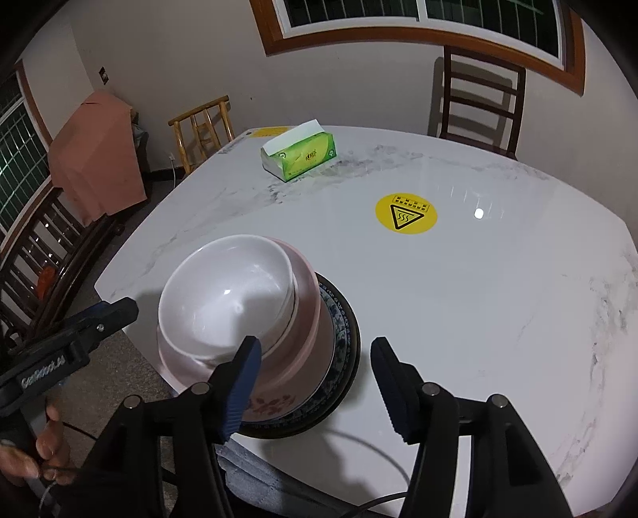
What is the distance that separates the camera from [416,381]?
0.260 ft

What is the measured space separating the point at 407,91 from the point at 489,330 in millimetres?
1080

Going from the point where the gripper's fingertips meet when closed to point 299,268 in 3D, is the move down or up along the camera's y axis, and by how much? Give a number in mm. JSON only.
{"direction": "up", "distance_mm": 42}

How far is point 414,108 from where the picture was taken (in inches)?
33.96

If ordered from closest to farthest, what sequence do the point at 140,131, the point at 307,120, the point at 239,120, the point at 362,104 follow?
the point at 362,104
the point at 307,120
the point at 239,120
the point at 140,131

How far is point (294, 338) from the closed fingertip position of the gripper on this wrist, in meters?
0.039

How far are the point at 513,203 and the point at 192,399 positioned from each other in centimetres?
51.5

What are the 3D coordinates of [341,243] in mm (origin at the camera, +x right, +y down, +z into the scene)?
(36, -46, 340)

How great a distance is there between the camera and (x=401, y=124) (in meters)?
0.958

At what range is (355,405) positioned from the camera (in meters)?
0.216

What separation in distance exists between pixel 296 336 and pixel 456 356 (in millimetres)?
179

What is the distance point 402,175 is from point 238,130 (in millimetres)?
1360

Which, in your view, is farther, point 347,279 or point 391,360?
point 347,279

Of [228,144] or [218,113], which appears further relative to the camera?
[218,113]

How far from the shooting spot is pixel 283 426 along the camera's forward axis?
0.635ft

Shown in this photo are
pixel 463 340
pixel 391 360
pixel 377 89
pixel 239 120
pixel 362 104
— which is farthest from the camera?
pixel 239 120

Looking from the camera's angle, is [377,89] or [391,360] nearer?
[391,360]

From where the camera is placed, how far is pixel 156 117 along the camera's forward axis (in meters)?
1.409

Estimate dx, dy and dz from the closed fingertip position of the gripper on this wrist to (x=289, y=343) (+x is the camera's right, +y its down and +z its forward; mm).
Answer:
(-19, 9, 32)

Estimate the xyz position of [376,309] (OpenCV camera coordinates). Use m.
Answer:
(0.071, 0.038, 0.273)

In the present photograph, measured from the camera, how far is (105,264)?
1538mm

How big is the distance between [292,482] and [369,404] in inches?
4.69

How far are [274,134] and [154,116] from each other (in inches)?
67.95

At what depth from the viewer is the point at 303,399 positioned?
193mm

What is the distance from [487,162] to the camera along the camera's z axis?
408mm

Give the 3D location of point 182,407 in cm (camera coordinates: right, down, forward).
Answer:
(-4.3, 4.3, 6.3)

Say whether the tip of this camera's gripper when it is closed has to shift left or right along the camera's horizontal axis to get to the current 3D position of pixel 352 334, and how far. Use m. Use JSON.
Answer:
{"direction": "right", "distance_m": 0.036}
